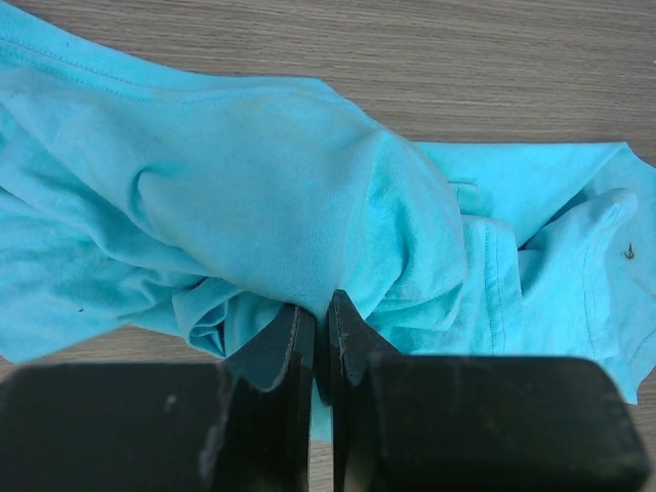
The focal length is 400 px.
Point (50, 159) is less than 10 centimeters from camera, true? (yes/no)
no

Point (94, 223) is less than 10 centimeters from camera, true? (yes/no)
no

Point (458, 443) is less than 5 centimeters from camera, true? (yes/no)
yes

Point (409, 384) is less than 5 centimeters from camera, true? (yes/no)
yes

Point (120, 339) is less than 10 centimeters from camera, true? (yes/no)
no

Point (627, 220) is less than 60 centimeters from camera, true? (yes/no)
yes

